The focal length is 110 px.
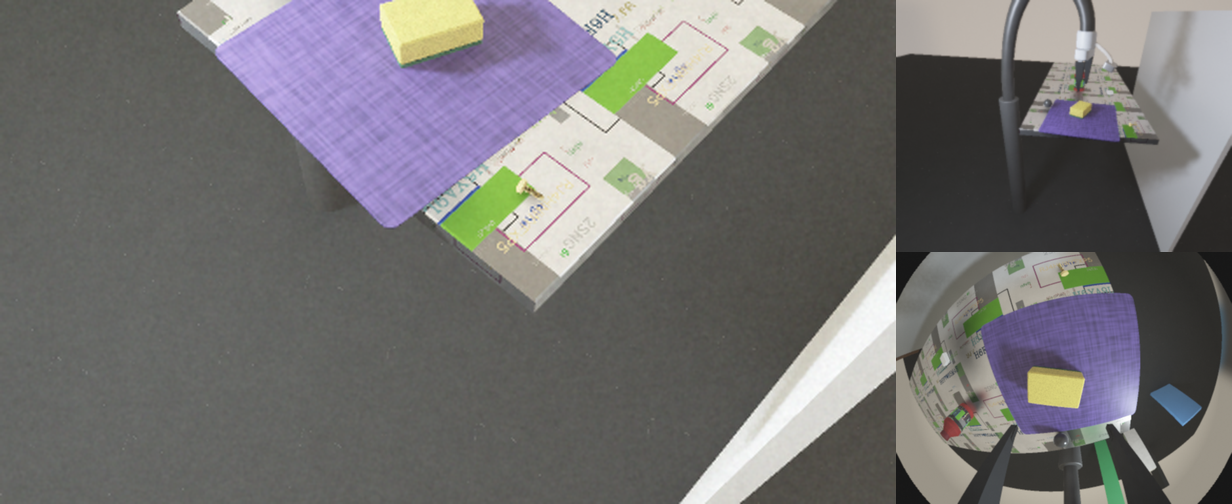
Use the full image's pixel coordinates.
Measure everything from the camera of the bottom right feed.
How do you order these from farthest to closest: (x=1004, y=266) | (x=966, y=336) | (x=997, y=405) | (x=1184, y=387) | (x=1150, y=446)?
(x=1150, y=446) → (x=1184, y=387) → (x=997, y=405) → (x=966, y=336) → (x=1004, y=266)

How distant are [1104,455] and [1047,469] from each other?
136.1 centimetres

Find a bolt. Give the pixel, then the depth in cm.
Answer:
(1064,272), 13.7 cm

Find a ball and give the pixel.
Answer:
[1060, 440]

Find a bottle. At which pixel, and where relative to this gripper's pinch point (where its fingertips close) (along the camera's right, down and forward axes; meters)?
(956, 421), offset (-0.284, 0.063, 0.079)

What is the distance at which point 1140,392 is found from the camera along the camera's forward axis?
112.0 centimetres

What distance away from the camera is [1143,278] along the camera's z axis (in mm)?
643

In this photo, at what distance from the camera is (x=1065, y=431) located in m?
0.281

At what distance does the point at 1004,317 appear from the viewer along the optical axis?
0.572ft

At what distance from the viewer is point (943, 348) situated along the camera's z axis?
18.6 cm

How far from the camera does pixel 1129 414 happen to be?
0.264m

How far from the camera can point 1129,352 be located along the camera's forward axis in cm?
20.3

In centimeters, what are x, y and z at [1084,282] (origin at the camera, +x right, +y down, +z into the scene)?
(3.7, -17.4, 15.5)

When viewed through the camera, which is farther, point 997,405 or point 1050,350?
point 997,405

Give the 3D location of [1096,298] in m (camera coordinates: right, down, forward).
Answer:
(0.059, -0.144, 0.165)

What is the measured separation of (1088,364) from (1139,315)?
1073mm

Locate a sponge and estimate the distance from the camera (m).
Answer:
(1055, 386), 0.187 m

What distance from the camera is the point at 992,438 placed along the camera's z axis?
11.97 inches

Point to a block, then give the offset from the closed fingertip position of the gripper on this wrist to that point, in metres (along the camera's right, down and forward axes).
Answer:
(944, 359), offset (-0.319, -0.104, 0.071)

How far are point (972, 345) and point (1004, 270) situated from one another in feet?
0.586

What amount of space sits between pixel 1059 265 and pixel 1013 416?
0.346m

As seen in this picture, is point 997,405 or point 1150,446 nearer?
point 997,405
